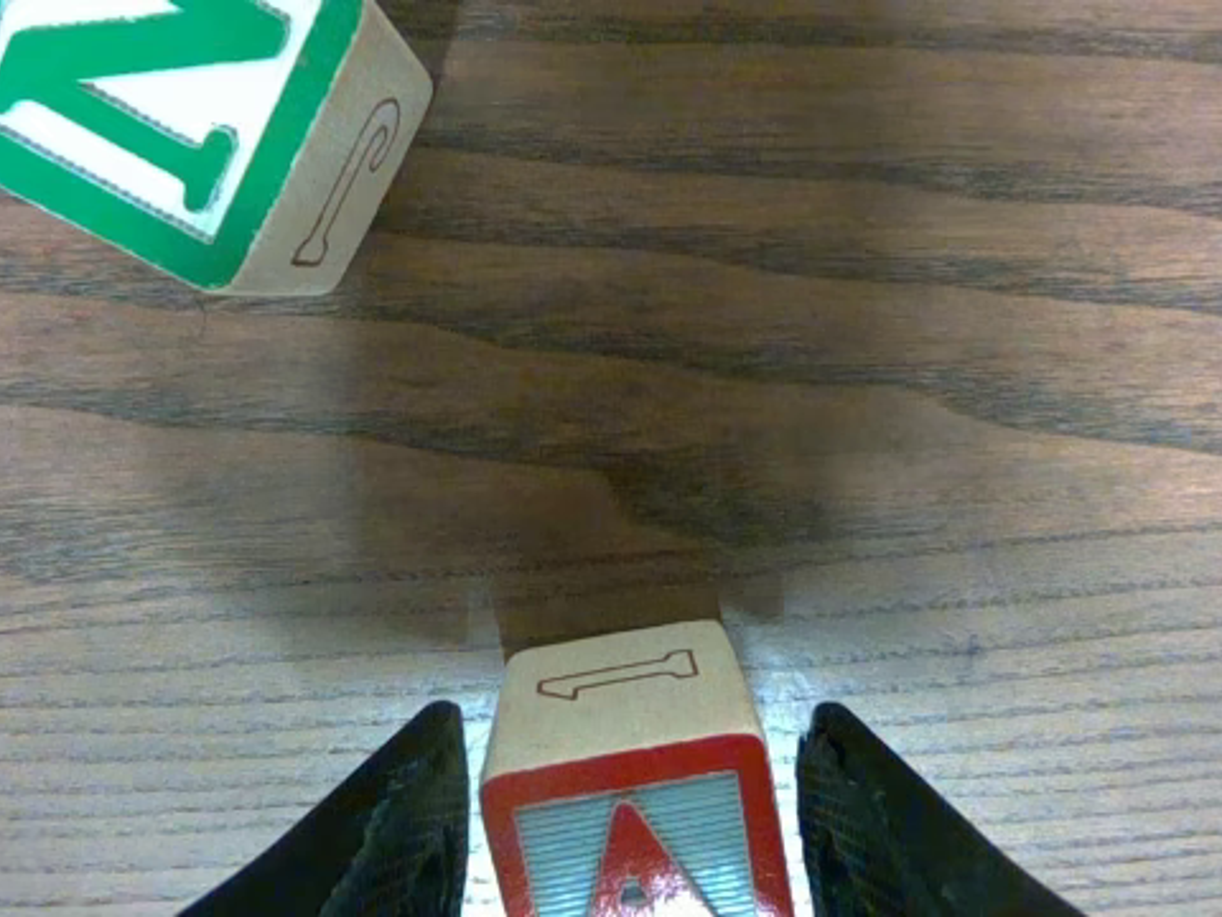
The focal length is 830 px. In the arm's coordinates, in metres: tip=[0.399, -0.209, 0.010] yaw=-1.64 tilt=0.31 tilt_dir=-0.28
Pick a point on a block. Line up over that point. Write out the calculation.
Block: pixel (630, 813)
Going straight down, the gripper lands at: (619, 751)
Gap right in the picture ≈ 0.001 m
Gap up in the picture ≈ 0.000 m
Picture right, in the arm's axes = (cos(yaw), sin(yaw)) = (cos(-1.64), sin(-1.64)) = (-0.069, -0.998)
Picture up, in the arm's axes = (-sin(yaw), cos(yaw)) = (0.998, -0.069)
Move = gap right × picture right + gap up × picture up = 0.001 × (-0.069, -0.998) + 0.000 × (0.998, -0.069) = (0.000, -0.001) m
Goal = tip + move = (0.399, -0.209) + (0.000, -0.001) = (0.399, -0.210) m
Distance to move = √(0.000² + (-0.001)²) = 0.001 m
Lined up before the move (within 0.02 m)? 0.001 < 0.02, so yes
